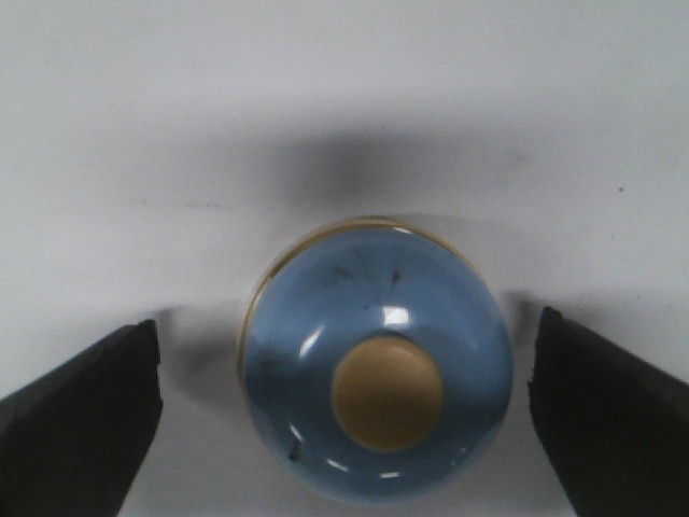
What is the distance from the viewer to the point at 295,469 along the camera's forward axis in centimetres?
10.4

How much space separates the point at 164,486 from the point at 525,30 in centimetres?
15.1

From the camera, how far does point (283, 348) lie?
10.3 cm

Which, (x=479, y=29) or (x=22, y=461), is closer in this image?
(x=22, y=461)

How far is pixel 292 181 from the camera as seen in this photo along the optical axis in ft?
0.451

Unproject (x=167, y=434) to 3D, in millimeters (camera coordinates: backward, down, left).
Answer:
(-135, 51, 45)

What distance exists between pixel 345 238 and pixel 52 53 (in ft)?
0.297

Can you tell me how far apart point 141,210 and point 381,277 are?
68 mm

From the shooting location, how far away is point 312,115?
0.138 m

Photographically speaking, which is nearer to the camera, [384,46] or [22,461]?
[22,461]

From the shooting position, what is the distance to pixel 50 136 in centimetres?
13.4

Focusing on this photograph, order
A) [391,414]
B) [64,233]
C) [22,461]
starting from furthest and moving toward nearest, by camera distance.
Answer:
[64,233] → [391,414] → [22,461]

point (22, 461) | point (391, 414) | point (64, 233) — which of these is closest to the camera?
point (22, 461)

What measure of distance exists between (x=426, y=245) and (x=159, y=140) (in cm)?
7.4

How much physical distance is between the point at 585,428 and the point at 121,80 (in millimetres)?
129

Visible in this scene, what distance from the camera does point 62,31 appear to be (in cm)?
13.5

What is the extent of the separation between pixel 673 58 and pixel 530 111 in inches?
1.66

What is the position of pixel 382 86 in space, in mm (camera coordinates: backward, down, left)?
(-140, -39, -10)

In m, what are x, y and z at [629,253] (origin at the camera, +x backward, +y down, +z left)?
(-0.143, 0.005, -0.076)

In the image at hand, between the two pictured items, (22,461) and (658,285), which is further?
(658,285)

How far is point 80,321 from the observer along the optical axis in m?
0.134

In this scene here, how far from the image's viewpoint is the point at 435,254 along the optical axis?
111 millimetres

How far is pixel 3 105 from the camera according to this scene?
0.134 metres
